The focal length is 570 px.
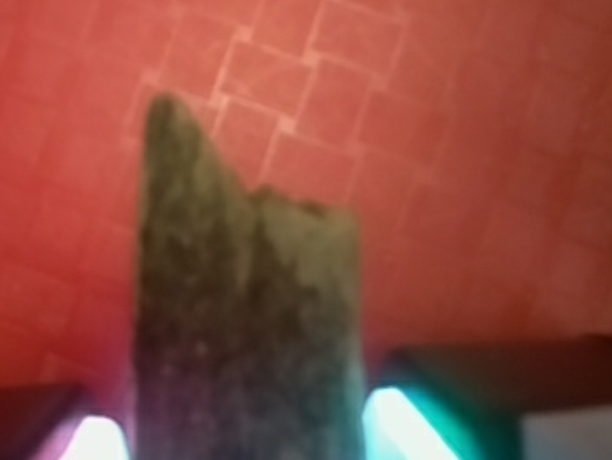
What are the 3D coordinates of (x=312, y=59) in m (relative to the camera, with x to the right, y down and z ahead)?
(0.001, -0.019, 0.063)

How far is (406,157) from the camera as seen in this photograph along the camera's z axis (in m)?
0.064

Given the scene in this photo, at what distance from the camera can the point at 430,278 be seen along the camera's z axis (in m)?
0.064

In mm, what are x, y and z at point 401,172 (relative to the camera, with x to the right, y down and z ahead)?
(11, -6, 64)

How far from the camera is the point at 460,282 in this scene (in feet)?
0.212

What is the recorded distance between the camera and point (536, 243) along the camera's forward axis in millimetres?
65

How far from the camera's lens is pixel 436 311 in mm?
64

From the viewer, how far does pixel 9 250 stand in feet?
0.198

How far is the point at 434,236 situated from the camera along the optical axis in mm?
64

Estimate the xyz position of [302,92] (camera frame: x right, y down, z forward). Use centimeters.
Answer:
(0.0, -1.5, 6.3)

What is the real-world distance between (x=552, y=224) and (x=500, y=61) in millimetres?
19

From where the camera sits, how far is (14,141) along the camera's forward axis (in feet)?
0.198

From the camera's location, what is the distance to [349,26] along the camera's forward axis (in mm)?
64
